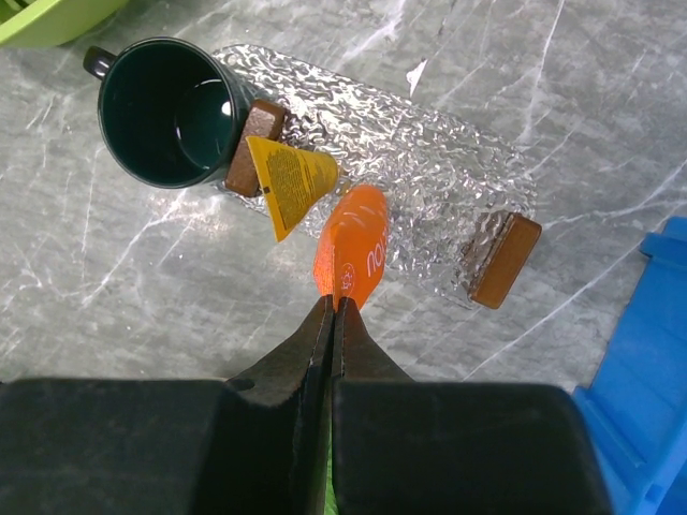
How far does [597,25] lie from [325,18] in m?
0.195

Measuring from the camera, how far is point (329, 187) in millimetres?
290

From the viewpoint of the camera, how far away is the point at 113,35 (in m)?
0.336

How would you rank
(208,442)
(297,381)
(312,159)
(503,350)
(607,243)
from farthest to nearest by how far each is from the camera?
(503,350) > (607,243) > (312,159) > (297,381) > (208,442)

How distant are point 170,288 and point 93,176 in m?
0.116

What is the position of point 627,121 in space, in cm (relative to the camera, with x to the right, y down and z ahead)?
(20.2, -9.8, 30.6)

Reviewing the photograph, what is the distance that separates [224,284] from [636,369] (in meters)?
0.326

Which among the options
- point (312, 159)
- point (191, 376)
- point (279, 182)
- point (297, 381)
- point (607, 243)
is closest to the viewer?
point (297, 381)

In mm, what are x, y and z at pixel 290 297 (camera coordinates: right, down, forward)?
(-52, 37, 364)

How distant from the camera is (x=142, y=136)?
0.956ft

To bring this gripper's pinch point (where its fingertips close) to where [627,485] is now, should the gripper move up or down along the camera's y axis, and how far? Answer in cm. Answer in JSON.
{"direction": "down", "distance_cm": 12.4}

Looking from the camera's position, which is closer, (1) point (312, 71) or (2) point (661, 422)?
(2) point (661, 422)

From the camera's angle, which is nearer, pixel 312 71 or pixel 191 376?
pixel 312 71

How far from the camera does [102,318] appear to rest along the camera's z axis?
390 millimetres

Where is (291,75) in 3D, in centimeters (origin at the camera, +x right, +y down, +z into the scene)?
(-4.6, -14.0, 32.6)

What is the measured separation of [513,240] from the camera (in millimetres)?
252

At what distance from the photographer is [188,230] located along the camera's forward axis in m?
0.362

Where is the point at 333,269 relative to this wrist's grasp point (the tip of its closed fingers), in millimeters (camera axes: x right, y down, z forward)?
(-1, -13, 5)

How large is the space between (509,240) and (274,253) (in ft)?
0.628

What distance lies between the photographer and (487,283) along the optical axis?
0.259 m

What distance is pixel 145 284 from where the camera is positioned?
378mm

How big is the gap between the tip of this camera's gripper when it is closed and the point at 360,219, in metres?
0.053

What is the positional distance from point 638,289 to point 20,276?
538 mm

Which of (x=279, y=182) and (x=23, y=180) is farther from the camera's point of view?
(x=23, y=180)

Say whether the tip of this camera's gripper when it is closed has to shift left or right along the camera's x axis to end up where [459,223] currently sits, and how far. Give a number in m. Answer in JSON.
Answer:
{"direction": "right", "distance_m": 0.091}

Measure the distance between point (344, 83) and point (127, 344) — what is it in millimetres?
306

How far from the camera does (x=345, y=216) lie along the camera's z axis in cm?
18.2
